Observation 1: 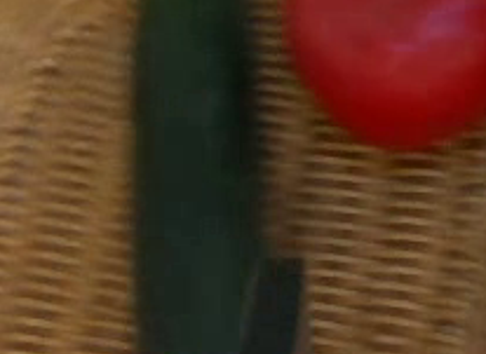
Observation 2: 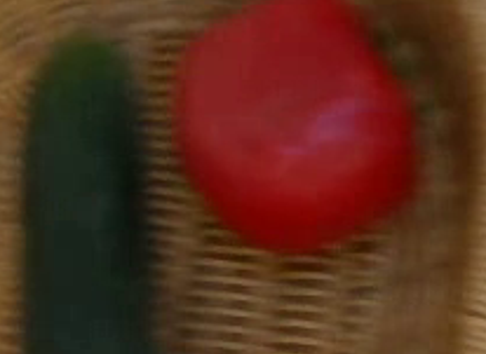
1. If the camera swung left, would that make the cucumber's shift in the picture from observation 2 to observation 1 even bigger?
Yes.
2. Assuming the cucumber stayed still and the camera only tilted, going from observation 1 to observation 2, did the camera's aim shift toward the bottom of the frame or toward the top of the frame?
Toward the top of the frame.
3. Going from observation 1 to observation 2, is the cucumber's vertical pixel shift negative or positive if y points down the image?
Positive.
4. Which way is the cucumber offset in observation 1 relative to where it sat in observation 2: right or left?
Right.
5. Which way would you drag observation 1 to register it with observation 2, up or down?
Down.
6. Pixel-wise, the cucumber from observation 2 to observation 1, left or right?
Right.
